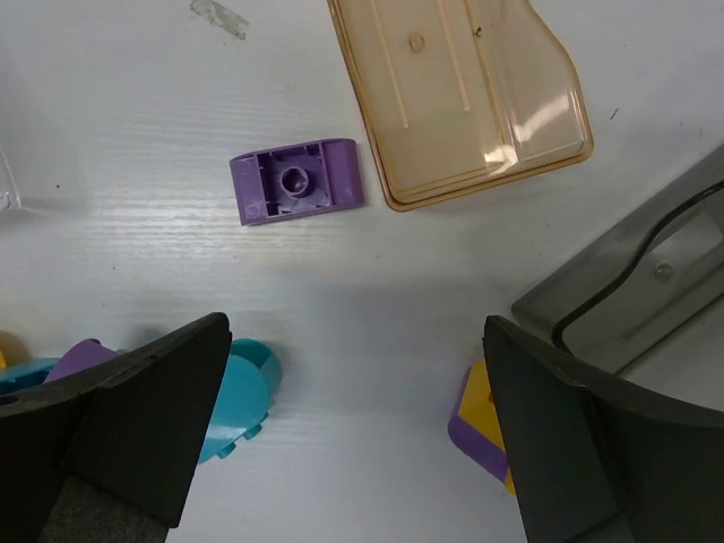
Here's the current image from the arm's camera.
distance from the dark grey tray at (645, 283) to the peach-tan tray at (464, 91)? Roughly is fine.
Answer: 5 inches
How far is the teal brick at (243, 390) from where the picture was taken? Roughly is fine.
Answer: 8 inches
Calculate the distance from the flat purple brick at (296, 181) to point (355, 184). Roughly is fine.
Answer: 1 inch
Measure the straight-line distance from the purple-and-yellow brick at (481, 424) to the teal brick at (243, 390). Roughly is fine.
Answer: 4 inches
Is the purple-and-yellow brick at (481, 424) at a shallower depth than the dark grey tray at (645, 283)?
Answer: yes
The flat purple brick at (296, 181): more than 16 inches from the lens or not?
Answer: no
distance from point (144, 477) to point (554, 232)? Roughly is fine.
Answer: 8 inches
